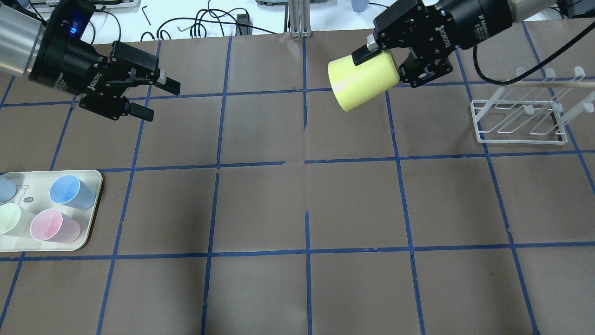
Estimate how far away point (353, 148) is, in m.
0.896
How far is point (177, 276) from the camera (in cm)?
77.4
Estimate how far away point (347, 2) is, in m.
1.222
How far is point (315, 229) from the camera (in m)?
0.805
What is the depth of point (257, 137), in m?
0.923
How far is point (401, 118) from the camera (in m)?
0.922
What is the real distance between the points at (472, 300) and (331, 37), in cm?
83.8
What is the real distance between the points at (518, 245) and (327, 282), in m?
0.461
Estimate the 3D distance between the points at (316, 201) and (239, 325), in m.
0.338
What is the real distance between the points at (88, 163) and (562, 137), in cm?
130.2
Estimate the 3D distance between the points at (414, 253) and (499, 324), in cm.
22.0
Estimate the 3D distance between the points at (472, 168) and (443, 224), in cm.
17.8
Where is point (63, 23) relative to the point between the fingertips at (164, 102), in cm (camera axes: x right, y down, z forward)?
-10.5, -9.3, -8.2
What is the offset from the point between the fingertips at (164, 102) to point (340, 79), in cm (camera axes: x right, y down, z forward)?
27.5, -1.5, -8.1
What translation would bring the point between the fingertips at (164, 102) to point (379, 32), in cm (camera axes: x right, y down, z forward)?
31.6, -5.9, -13.1
